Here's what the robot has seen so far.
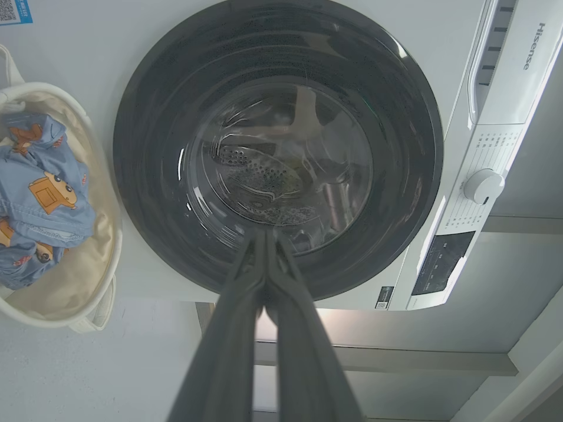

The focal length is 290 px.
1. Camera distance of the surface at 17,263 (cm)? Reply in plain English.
The surface at 17,263 is at a depth of 32.8 cm.
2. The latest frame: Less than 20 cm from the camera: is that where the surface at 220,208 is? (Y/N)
N.
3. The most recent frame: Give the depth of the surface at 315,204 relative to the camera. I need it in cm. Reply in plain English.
Along the camera's viewing axis, the surface at 315,204 is 52.1 cm out.
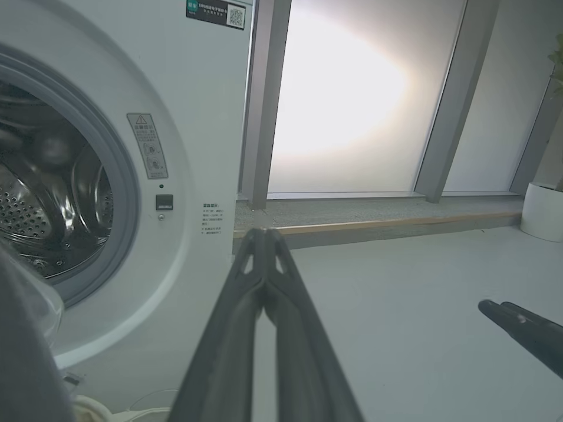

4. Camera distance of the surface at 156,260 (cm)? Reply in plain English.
From the viewpoint of this photo, the surface at 156,260 is 40.2 cm away.
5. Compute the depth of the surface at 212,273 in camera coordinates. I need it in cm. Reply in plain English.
The surface at 212,273 appears at a camera distance of 42.6 cm.
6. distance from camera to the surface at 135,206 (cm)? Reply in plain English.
From the viewpoint of this photo, the surface at 135,206 is 36.4 cm away.
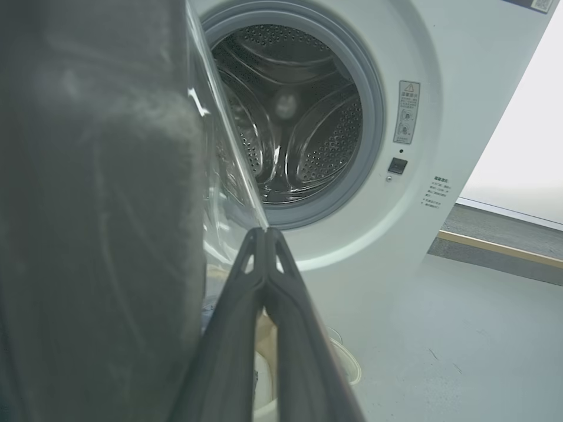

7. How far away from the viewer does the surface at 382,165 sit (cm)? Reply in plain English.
The depth of the surface at 382,165 is 43.0 cm.
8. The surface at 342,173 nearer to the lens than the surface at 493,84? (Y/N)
N.
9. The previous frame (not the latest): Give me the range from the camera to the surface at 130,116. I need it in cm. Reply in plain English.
The surface at 130,116 is at a depth of 32.7 cm.
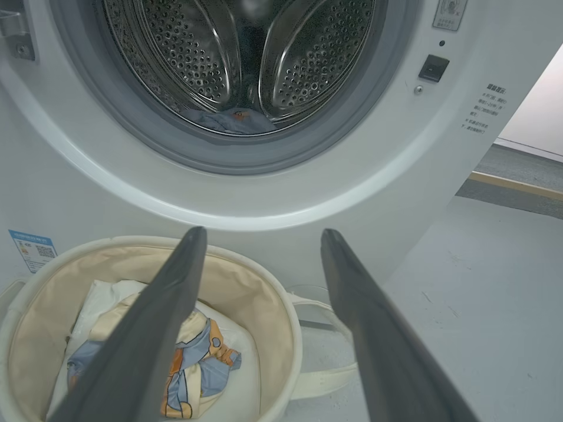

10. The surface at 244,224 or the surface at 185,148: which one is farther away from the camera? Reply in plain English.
Between the surface at 244,224 and the surface at 185,148, the one lying at greater depth is the surface at 244,224.
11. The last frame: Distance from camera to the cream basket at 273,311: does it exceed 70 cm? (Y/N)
N.
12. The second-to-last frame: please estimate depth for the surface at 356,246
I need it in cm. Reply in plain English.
In camera coordinates, the surface at 356,246 has a depth of 49.0 cm.
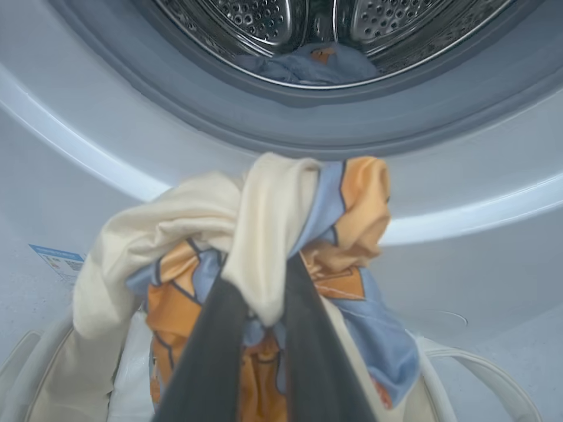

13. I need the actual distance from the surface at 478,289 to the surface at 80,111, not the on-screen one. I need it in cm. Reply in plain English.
The vector from the surface at 478,289 to the surface at 80,111 has a length of 36.1 cm.
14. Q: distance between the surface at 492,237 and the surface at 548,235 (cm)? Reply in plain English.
Straight-line distance, the surface at 492,237 to the surface at 548,235: 3.4 cm.
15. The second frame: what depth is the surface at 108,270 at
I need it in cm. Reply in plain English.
By my estimate, the surface at 108,270 is 38.2 cm from the camera.
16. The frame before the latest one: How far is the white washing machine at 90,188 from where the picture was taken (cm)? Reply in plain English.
The depth at the white washing machine at 90,188 is 35.5 cm.
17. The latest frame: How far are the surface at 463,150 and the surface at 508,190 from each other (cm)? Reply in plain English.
A string stretched from the surface at 463,150 to the surface at 508,190 would measure 4.9 cm.
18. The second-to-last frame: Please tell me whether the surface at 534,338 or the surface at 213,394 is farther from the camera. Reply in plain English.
When the surface at 534,338 and the surface at 213,394 are compared by camera distance, the farther is the surface at 534,338.
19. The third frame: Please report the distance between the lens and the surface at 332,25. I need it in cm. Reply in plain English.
The distance between the lens and the surface at 332,25 is 35.0 cm.
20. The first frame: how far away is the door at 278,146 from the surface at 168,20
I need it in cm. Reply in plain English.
Taking depth into account, the surface at 168,20 and the door at 278,146 are 23.1 cm apart.
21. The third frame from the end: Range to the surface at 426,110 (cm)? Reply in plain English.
The surface at 426,110 sits 38.4 cm from the camera.
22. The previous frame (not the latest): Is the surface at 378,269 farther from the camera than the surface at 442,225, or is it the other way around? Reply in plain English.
Comparing the surface at 378,269 with the surface at 442,225, the object at greater depth is the surface at 442,225.
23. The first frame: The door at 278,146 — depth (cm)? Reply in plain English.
From the lens, the door at 278,146 is about 48.0 cm away.
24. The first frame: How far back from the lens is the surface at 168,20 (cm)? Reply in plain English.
The surface at 168,20 is at a depth of 34.8 cm.
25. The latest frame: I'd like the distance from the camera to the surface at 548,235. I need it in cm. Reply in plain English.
The surface at 548,235 has a depth from the camera of 20.5 cm.
